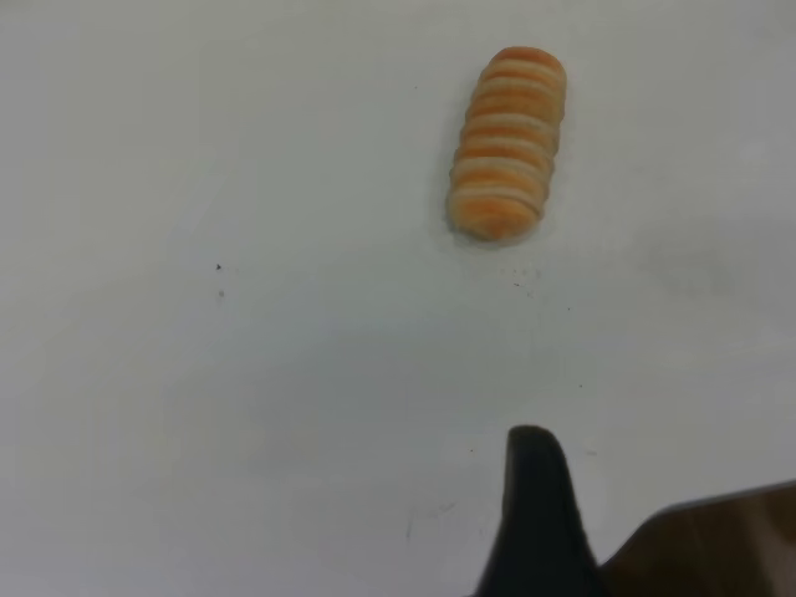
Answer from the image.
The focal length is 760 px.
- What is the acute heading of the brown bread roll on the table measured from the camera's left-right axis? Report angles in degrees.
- approx. 76°
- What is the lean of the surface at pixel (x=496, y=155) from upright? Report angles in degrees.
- approx. 78°
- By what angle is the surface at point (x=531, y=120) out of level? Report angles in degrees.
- approx. 16°
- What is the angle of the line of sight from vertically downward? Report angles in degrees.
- approx. 28°
